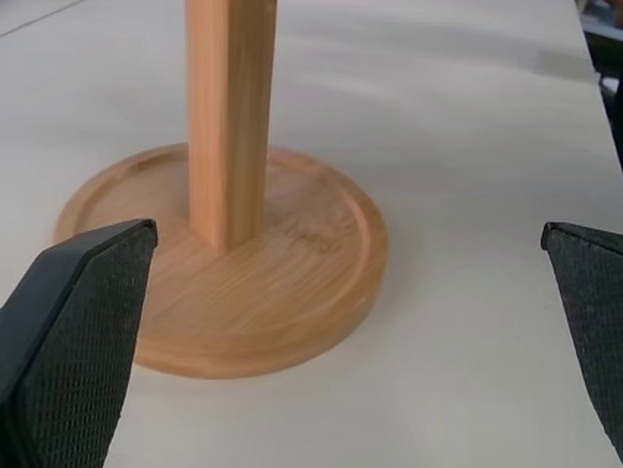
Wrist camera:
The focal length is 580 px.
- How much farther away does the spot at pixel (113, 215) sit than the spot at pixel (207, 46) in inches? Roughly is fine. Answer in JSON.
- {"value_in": 2}
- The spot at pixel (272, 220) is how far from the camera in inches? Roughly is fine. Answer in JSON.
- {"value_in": 9}
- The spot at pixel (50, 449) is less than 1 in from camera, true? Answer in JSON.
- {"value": false}
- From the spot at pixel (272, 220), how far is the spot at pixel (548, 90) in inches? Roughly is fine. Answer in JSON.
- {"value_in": 11}
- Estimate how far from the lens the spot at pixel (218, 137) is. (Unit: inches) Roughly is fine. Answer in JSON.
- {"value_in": 7}
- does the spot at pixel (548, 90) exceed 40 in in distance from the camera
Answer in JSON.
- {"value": false}
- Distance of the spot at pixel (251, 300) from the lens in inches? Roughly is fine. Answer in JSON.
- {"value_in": 8}
